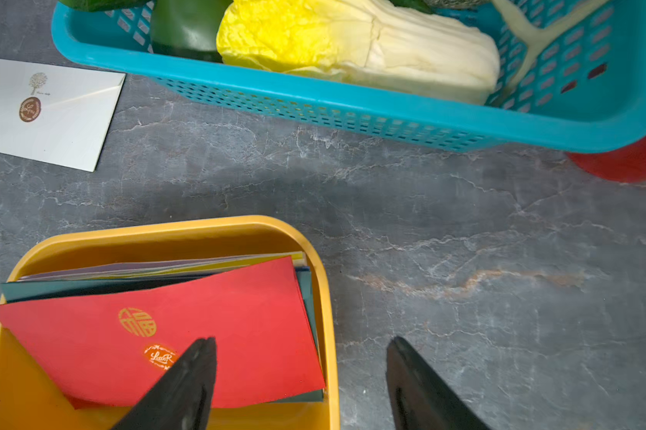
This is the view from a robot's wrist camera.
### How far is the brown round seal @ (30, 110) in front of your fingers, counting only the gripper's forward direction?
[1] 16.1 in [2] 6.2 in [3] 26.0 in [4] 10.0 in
4

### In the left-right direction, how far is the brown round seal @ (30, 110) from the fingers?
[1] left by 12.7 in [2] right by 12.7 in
1

